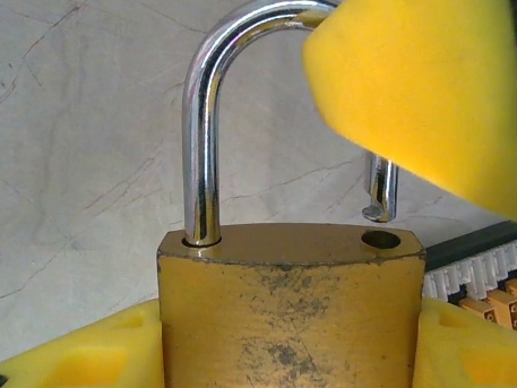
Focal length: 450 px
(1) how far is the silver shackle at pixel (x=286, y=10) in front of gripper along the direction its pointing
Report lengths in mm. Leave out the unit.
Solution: 22
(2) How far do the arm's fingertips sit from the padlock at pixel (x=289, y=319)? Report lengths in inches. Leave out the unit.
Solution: 0.7
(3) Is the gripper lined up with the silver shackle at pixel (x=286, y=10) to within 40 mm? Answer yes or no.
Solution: No
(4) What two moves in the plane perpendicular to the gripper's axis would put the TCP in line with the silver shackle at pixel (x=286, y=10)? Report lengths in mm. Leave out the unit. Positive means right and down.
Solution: [-1, -61]
